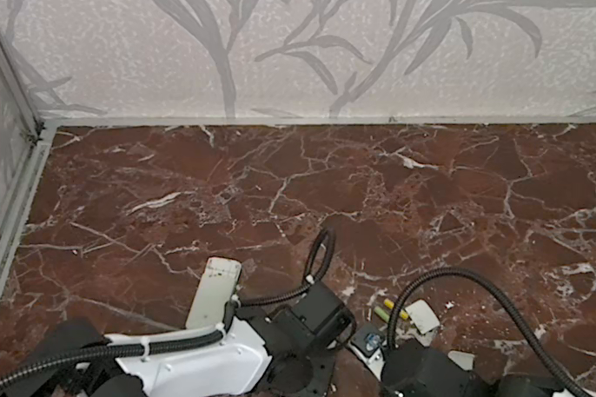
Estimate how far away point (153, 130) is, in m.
1.244
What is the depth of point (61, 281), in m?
1.026
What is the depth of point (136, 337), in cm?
52.9
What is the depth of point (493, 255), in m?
1.059
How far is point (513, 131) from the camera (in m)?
1.245
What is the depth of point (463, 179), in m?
1.169
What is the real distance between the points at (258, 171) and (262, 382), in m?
0.573
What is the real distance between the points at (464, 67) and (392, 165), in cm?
23.1
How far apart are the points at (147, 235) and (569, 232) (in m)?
0.719
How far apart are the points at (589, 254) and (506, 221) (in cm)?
14.1
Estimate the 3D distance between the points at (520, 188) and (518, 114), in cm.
20.2
